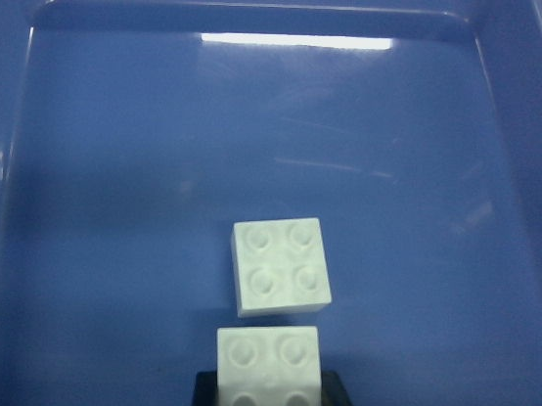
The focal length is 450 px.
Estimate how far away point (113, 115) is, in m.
0.198
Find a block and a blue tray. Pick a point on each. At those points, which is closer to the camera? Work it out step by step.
Block: pixel (269, 366), depth: about 14.0 cm
Blue tray: pixel (97, 137), depth: about 19.4 cm
Compare the depths: 14.0 < 19.4
Closer to the camera: block
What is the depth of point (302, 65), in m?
0.215
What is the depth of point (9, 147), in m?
0.188
